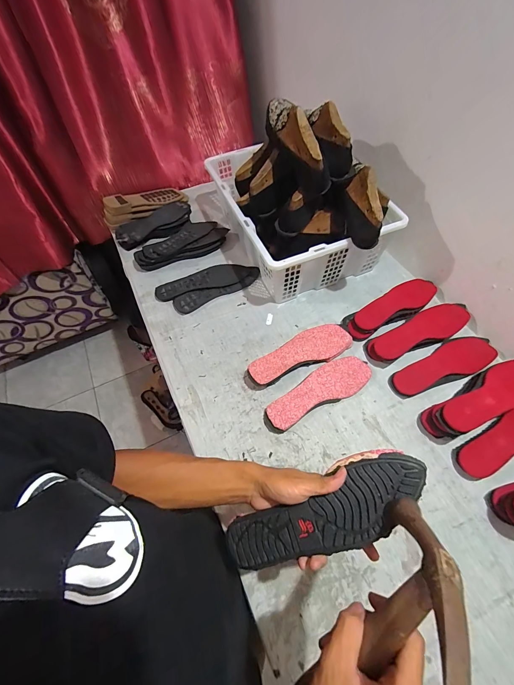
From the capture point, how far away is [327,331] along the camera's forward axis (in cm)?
69.1

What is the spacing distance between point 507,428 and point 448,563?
460 mm

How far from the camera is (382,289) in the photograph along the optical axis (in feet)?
2.56

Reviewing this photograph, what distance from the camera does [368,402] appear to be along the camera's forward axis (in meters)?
0.62

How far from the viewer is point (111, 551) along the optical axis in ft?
0.68

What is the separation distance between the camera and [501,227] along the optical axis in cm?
57.1

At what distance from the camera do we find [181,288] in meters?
0.79

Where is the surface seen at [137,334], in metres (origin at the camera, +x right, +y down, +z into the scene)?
(-0.623, -0.039, 1.568)

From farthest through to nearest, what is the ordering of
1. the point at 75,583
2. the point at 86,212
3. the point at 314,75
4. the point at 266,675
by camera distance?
the point at 314,75, the point at 86,212, the point at 266,675, the point at 75,583

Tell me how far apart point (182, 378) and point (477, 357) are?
25.24 inches

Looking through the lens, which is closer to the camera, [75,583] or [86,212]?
[75,583]

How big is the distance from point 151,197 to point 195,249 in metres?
0.26

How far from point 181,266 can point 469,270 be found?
701 millimetres

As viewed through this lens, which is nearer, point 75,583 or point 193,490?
point 75,583

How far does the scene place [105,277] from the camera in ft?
4.35

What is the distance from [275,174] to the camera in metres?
0.70

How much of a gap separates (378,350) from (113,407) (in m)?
1.23

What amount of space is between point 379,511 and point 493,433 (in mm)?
373

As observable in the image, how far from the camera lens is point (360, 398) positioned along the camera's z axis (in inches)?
24.80

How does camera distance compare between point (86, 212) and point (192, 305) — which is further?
point (86, 212)

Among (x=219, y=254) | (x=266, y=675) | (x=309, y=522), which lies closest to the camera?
(x=309, y=522)

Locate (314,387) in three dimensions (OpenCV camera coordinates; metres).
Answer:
(0.123, 0.097, 0.634)

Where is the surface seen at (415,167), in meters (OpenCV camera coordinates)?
(0.344, -0.379, 0.655)
